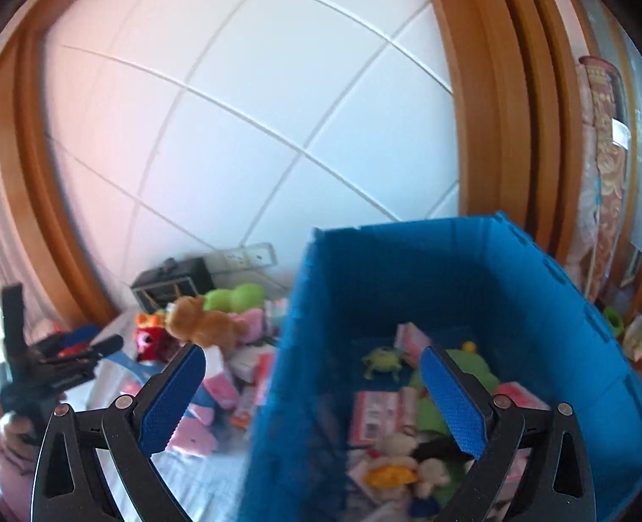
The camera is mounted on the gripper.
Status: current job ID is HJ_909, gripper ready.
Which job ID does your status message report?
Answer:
HJ_909
distance from camera to the blue bin located at x=530, y=285?
Answer:
32.9 cm
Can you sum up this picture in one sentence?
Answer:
A blue bin holding toys and small boxes sits in front of a white padded headboard, with more soft toys piled to its left.
Tell me how much more distant the point at x=214, y=386 is than the point at x=298, y=350.
Answer:
17.0 cm
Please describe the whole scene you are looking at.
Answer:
A large blue bin with toys and small packages inside stands in front of a white, diamond-patterned padded headboard with curved wooden trim. To the left of the bin is a pile of colourful soft toys, with a dark box and a power strip behind them. Two black gripper fingers with blue pads reach in from the bottom, and another black gripper-like device is at the far left.
Does the point at x=192, y=258 fall at a range of less than 100 cm from the camera? True or false?
Answer:
True
Where along the depth axis is the point located at x=382, y=361, counting from the camera?
Answer:
50.1 cm
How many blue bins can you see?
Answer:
One
